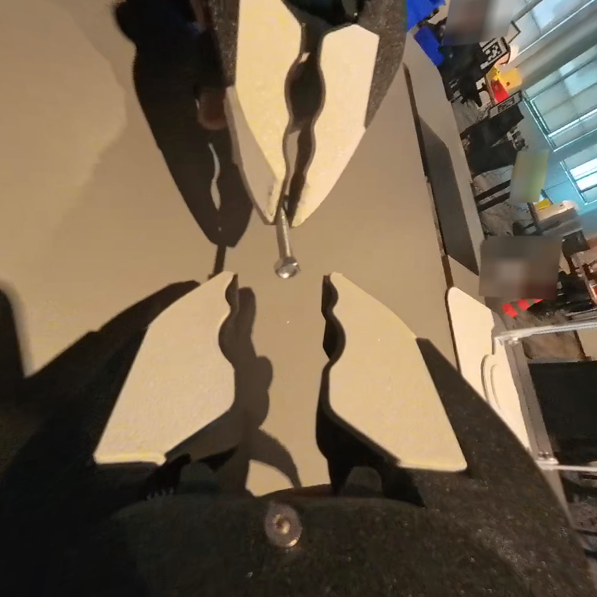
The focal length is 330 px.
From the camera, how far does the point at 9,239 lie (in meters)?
0.119

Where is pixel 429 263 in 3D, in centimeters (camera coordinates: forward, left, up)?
(37.8, -14.7, 4.1)

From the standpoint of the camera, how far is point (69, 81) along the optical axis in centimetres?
15.4

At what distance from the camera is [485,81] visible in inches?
175.93

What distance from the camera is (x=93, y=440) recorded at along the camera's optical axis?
0.062 meters

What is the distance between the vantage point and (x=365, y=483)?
0.058 m

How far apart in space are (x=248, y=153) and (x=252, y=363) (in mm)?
106

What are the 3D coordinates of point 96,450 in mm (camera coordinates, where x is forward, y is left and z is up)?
(60, 39, -29)

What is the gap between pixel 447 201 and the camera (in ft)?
1.602

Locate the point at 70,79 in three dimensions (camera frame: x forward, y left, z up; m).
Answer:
(0.155, 0.114, 0.110)

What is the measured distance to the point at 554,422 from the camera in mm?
2110

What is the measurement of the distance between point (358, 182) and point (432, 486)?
0.306 metres

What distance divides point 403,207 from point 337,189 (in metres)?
0.120

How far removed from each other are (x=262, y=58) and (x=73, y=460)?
149 mm

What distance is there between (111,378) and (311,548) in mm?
56

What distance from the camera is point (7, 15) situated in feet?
0.470

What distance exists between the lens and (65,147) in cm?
14.4

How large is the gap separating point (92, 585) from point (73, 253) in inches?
5.05
